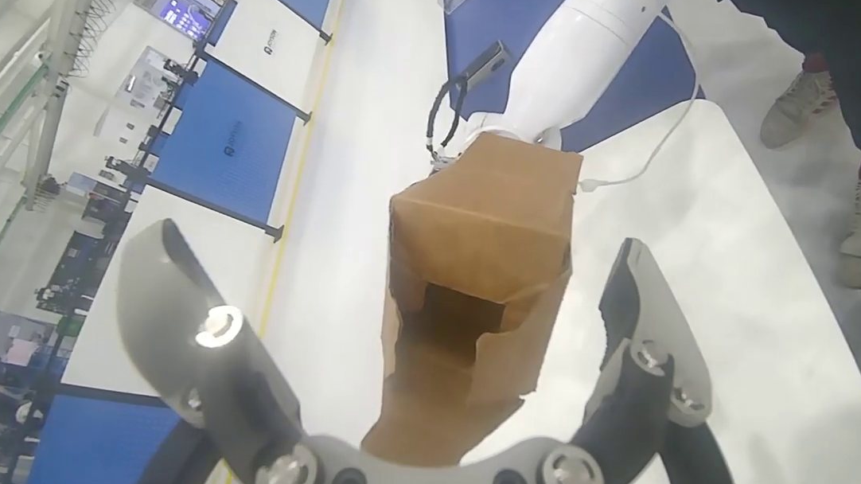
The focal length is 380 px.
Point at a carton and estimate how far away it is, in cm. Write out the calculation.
Location: (489, 217)
Endpoints: (388, 292), (558, 312)
Size in the image = sqrt((558 - 388)^2 + (312 - 292)^2) = 171 px
Real size ≈ 7.7 cm
Distance = focal length * real size / size in the image = 380 * 7.7 / 171 = 17.1 cm
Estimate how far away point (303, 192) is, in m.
3.49
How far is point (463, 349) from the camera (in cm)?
17.5
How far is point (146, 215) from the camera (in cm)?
272.0
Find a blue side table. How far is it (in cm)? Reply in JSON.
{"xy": [512, 6], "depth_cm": 80.6}
